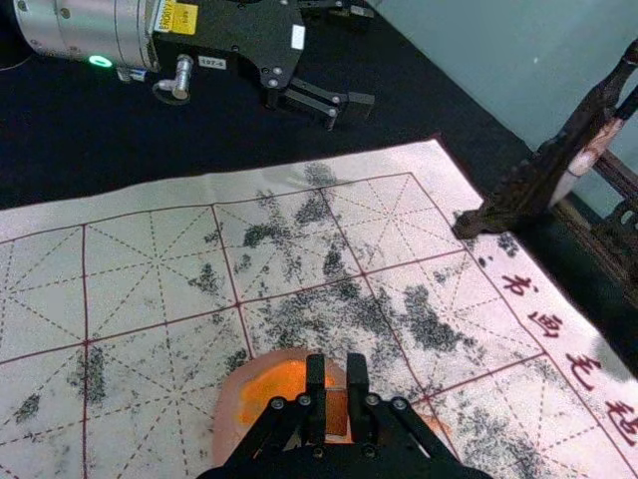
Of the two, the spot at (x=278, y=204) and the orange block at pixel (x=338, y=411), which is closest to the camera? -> The orange block at pixel (x=338, y=411).
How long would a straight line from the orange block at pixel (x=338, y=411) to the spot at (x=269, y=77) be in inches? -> 7.9 inches.
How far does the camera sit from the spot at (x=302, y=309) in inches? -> 11.0 inches.
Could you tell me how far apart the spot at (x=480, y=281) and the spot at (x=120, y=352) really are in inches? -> 10.5 inches.
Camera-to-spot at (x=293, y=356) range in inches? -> 9.5 inches.
